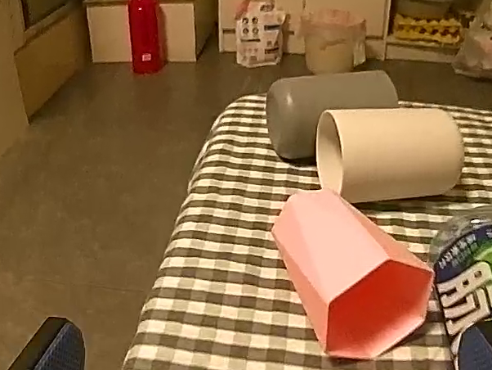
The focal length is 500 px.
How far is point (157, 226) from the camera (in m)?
1.15
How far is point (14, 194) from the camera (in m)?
1.23
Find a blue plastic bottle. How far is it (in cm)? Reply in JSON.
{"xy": [490, 274], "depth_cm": 22.7}
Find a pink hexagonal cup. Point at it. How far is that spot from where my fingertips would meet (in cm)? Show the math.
Where the fingertips would meet: at (269, 316), depth ≈ 13.1 cm
Pink hexagonal cup: at (363, 289), depth ≈ 23.5 cm
Ahead = object depth − fingertip depth = 23.5 − 13.1 = 10.4 cm
Right of the fingertips ≈ 4.5 cm
Down from the fingertips ≈ 1.5 cm
Straight-line distance = √(ahead² + right² + down²) = √(10.4² + 4.5² + 1.5²) = 11.4 cm
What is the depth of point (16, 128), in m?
1.47
